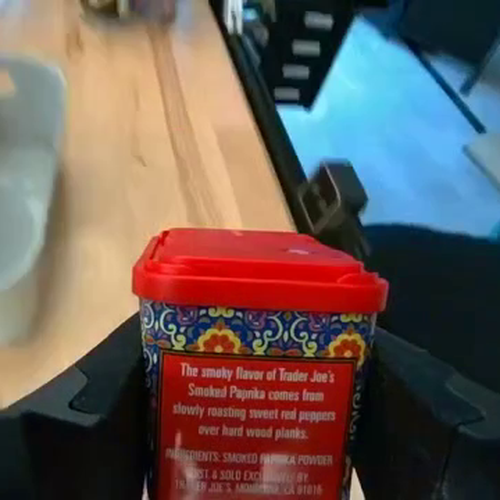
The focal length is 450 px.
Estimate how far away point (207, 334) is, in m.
0.072
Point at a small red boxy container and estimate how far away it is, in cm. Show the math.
Location: (261, 303)
Edges: (145, 364), (365, 364)
Apparent size = 365 - 145 = 220 px
True size ≈ 3.7 cm
Distance from the camera = focal length * true size / apparent size = 450 * 3.7 / 220 = 7.6 cm
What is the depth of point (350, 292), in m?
0.070
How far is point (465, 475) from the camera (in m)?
0.056
